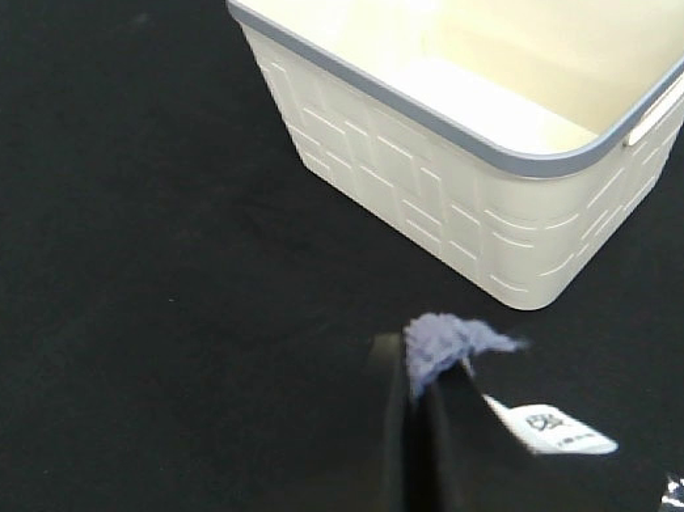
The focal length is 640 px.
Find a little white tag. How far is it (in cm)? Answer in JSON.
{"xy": [551, 428], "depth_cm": 48.2}
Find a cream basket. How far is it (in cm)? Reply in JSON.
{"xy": [489, 187], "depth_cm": 42.5}
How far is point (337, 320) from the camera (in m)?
0.558
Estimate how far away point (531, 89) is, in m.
0.685
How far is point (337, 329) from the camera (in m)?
0.552
